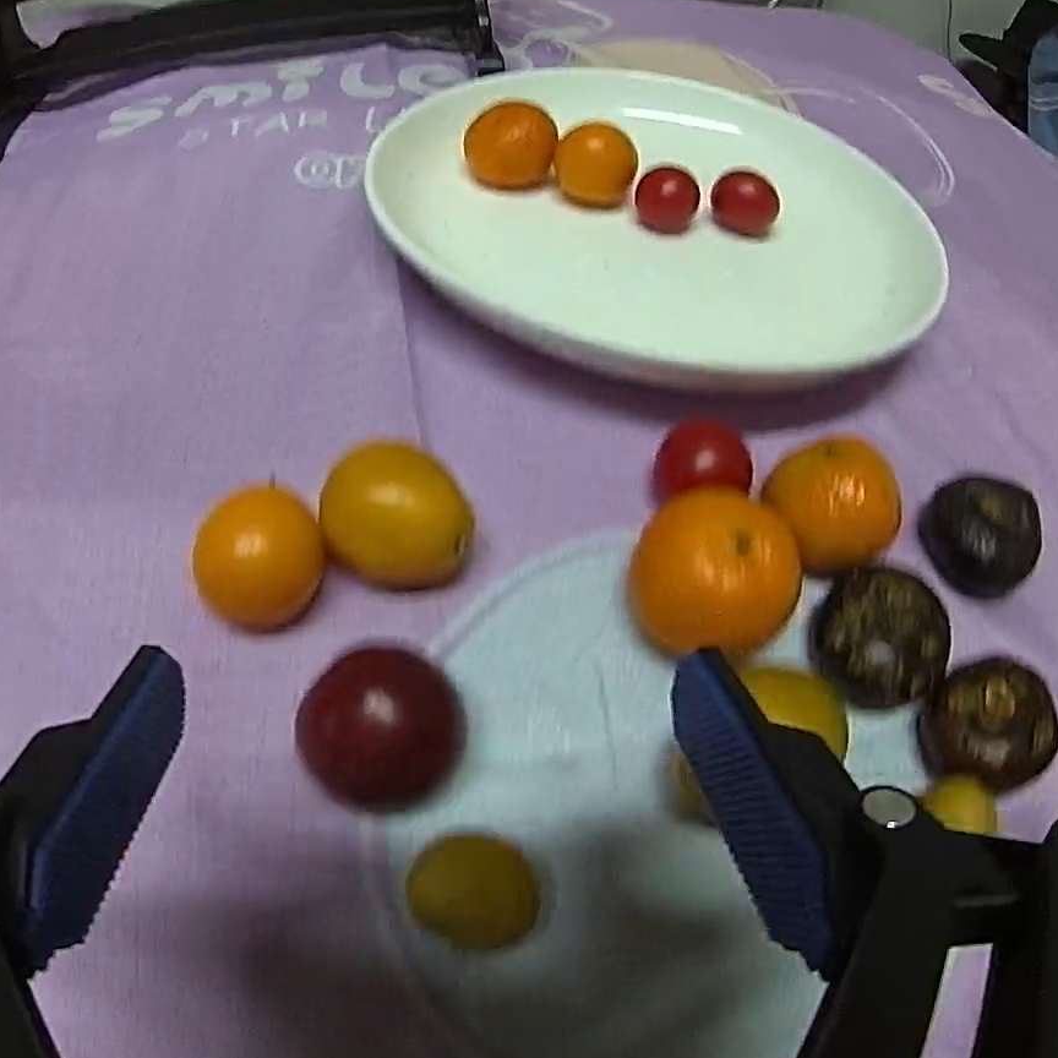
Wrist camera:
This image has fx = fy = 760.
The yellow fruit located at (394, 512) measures 4.2 cm across.
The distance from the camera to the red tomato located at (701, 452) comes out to 20.3 cm.
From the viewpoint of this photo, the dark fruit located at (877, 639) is 16.6 cm away.
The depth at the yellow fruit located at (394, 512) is 18.7 cm.
